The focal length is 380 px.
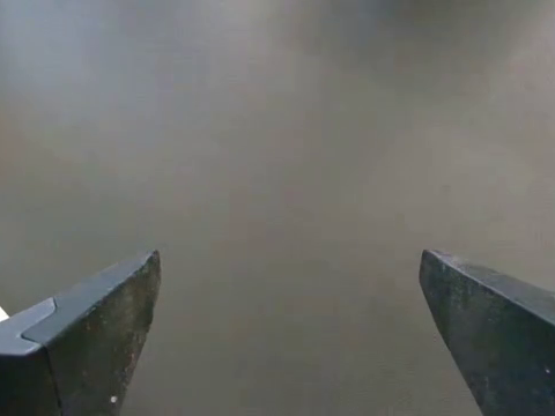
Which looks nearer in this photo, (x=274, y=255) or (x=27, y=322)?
(x=27, y=322)

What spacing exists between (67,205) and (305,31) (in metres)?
0.197

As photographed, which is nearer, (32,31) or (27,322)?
(27,322)

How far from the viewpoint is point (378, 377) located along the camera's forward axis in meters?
0.180

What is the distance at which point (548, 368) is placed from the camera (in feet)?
0.221

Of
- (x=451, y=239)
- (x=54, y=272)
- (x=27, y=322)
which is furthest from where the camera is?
(x=54, y=272)

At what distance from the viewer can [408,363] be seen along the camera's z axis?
17.8 centimetres

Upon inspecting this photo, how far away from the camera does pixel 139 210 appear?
239mm

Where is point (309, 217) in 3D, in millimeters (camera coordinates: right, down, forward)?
(17, 5, 209)

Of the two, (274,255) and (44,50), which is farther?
(44,50)

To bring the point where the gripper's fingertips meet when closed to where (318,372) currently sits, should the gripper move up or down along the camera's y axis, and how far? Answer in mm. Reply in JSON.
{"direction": "down", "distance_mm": 64}

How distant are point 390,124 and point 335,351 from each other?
12.4cm

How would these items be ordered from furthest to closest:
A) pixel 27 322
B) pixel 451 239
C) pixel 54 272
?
pixel 54 272 → pixel 451 239 → pixel 27 322

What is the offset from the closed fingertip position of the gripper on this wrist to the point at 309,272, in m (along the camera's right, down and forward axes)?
(0.010, 0.015, 0.092)

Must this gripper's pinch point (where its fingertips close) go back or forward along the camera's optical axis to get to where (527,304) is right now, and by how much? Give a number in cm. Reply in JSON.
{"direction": "back", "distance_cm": 3.7}

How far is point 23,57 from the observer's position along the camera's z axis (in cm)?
31.1

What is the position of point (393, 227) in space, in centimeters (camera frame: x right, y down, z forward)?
(5.9, 1.0, 19.5)

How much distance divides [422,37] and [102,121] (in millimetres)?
217

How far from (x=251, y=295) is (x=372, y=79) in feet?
0.462

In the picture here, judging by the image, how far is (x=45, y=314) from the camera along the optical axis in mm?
66

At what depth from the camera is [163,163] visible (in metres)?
0.243

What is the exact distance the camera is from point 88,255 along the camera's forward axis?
23.8 cm

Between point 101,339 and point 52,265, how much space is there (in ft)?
0.678

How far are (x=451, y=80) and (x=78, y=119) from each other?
0.251 meters

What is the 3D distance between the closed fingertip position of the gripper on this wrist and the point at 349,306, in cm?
9.3

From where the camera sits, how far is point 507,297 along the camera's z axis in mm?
76

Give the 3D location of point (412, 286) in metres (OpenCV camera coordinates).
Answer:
(0.066, 0.038, 0.185)
